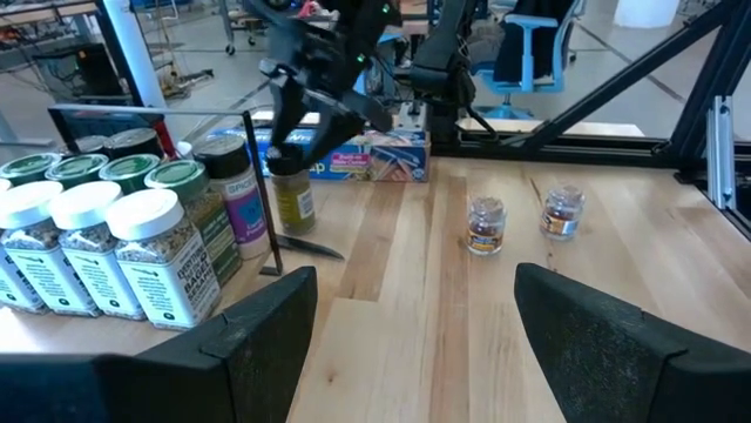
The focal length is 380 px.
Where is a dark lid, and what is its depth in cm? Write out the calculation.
Pixel: (220, 152)
Edges: (201, 161), (245, 150)
Size in the image = √((245 - 201)² + (161 - 150)²) = 45 px
True size ≈ 3.6 cm
Distance from the camera = focal length × true size / size in the image = 380 × 3.6 / 45 = 30.4 cm
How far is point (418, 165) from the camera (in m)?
0.546
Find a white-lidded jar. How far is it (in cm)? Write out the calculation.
Pixel: (29, 242)
Edges: (22, 186), (61, 313)
Size in the image = √((61 - 22)² + (313 - 186)²) = 133 px
True size ≈ 10.6 cm
Distance from the camera = focal length × true size / size in the image = 380 × 10.6 / 133 = 30.3 cm
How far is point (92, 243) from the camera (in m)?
0.268
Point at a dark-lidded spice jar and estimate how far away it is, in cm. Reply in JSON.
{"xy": [181, 175], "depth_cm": 28.8}
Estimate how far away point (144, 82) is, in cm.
242.7
